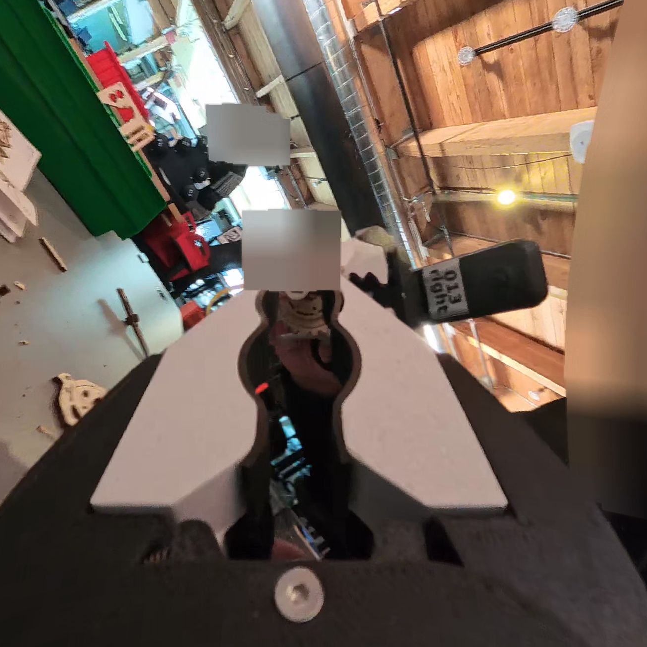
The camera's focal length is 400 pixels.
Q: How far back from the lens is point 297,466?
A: In this image, the depth of point 297,466 is roughly 361.7 centimeters.
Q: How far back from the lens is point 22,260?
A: In this image, the depth of point 22,260 is roughly 27.9 centimeters.
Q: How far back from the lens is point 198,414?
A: In this image, the depth of point 198,414 is roughly 7.8 centimeters.
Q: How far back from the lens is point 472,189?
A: In this image, the depth of point 472,189 is roughly 425.7 centimeters.
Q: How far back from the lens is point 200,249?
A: In this image, the depth of point 200,249 is roughly 228.5 centimeters.
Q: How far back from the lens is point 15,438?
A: In this image, the depth of point 15,438 is roughly 17.7 centimeters.
